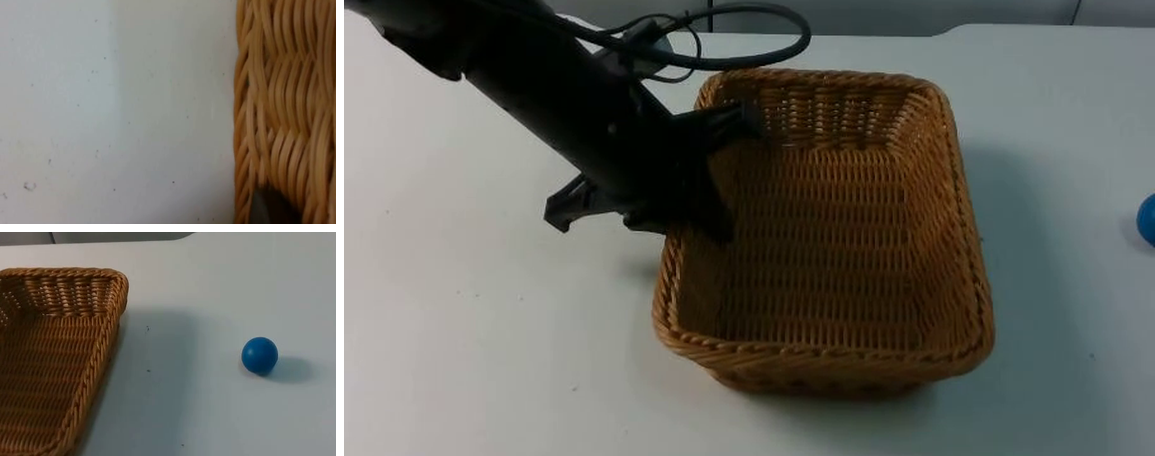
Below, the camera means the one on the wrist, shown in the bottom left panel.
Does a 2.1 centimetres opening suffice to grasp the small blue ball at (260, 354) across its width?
Nope.
